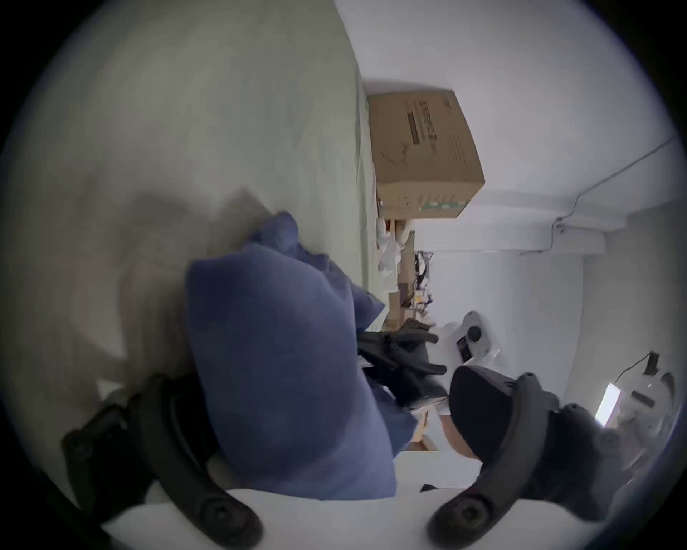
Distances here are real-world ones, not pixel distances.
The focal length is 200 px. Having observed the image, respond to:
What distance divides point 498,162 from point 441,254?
1.956 metres

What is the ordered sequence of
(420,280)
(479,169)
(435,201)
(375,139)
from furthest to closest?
(420,280)
(435,201)
(375,139)
(479,169)

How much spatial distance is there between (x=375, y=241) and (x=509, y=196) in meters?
2.491

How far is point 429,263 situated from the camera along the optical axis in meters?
3.152

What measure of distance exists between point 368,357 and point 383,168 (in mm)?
832

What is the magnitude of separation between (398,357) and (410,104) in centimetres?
114.8

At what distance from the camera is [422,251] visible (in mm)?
3042

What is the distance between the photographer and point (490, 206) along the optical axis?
85.41 inches

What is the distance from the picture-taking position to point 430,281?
315.0 cm

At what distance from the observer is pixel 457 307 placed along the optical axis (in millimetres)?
3023

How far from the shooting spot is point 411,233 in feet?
5.908

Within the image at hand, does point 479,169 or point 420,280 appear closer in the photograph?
point 479,169

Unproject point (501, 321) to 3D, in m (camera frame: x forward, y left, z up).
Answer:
(2.797, -2.744, -0.784)

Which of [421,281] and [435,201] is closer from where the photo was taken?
[435,201]

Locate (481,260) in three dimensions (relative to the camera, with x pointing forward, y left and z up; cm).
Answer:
(294.4, -232.0, 26.7)

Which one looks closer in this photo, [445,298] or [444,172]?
[444,172]

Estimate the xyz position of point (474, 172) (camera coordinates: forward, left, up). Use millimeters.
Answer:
(684, -558, 443)

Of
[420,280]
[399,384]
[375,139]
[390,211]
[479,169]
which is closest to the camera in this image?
[399,384]

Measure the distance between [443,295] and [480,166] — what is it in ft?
9.016

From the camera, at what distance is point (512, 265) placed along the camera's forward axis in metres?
2.789

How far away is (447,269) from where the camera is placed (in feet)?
10.129

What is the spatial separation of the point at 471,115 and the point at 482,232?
2.468 meters

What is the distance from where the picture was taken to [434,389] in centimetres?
14.4
